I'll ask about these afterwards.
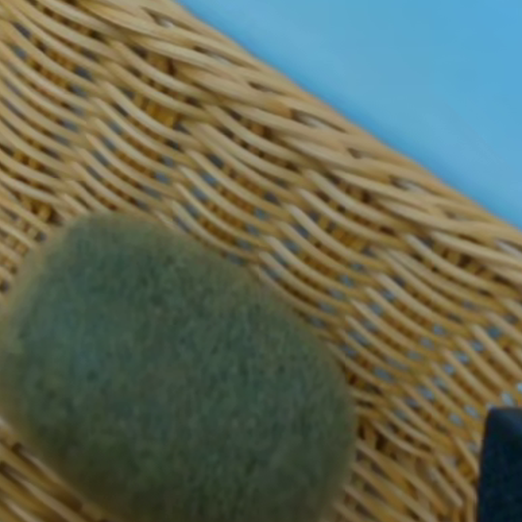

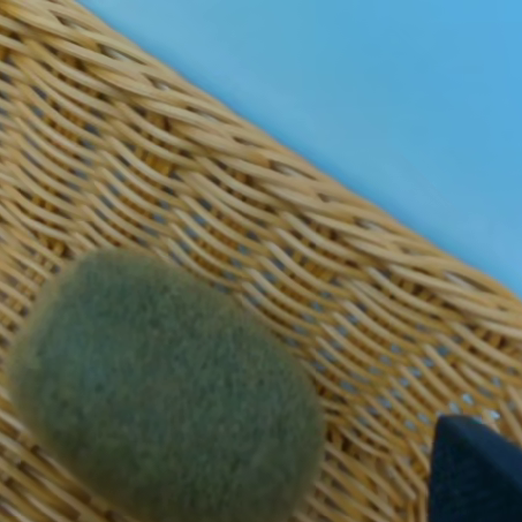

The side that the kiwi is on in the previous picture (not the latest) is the left.
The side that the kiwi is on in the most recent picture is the left.
